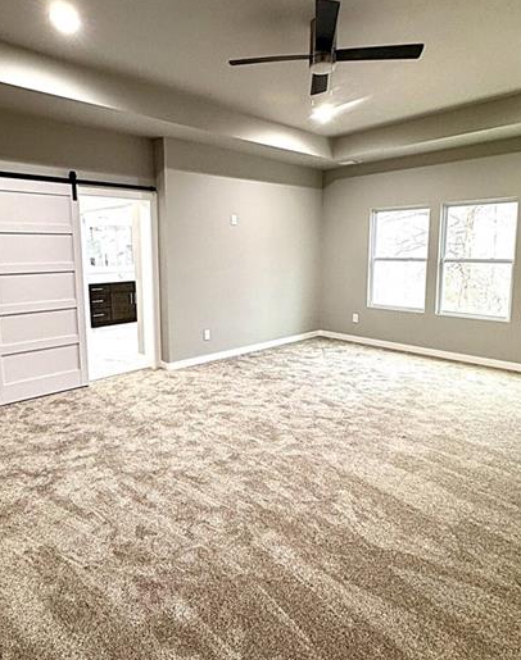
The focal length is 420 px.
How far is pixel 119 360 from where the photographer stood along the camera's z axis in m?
5.31

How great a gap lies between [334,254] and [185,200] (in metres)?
2.77

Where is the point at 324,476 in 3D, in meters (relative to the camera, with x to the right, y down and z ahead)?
(0.39, 0.90, 2.81)

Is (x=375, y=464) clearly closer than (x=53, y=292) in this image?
Yes

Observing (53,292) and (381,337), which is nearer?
(53,292)

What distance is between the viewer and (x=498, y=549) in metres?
2.24

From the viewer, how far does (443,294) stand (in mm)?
5586

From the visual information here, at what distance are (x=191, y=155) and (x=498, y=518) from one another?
14.1 ft

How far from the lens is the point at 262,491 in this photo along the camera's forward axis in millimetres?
2629

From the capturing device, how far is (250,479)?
274 cm

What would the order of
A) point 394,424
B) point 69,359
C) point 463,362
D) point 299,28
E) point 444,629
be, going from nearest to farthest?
point 444,629 → point 299,28 → point 394,424 → point 69,359 → point 463,362

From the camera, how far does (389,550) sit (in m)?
2.20

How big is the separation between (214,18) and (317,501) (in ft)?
10.1

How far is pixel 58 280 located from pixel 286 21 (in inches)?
121

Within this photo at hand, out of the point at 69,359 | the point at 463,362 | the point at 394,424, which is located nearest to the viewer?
the point at 394,424

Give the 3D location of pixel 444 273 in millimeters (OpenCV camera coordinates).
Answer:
(2384, -771, 5544)

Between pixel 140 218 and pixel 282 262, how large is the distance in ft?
7.31

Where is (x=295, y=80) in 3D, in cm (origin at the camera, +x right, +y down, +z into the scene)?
(31, -223, 350)

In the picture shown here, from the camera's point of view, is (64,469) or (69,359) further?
(69,359)

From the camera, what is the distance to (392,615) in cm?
184

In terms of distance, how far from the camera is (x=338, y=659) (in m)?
1.65

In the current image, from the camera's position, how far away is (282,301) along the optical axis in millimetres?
6258

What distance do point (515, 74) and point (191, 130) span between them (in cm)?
303
